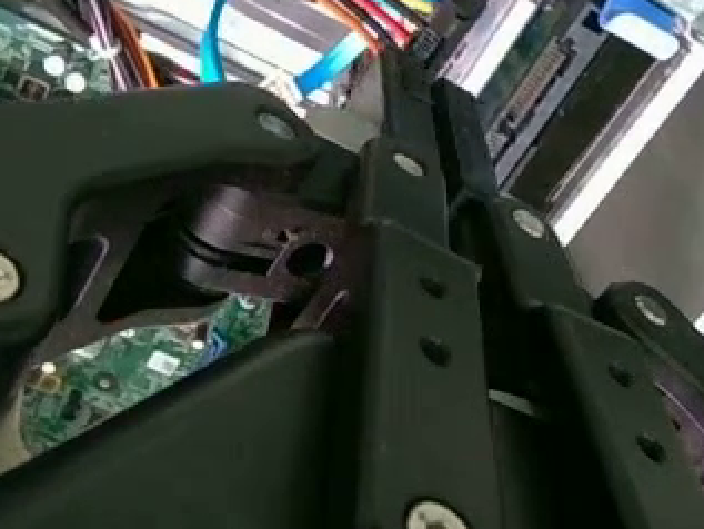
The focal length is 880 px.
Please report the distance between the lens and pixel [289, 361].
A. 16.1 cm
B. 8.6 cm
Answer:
B. 8.6 cm
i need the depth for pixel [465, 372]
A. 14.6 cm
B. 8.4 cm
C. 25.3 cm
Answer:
B. 8.4 cm
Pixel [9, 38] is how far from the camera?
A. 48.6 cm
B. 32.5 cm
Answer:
B. 32.5 cm
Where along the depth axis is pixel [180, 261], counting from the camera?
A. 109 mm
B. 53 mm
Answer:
A. 109 mm
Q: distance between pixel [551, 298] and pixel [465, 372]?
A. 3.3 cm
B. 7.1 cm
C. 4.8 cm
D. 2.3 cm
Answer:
A. 3.3 cm
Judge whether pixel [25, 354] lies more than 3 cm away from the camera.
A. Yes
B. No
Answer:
A. Yes
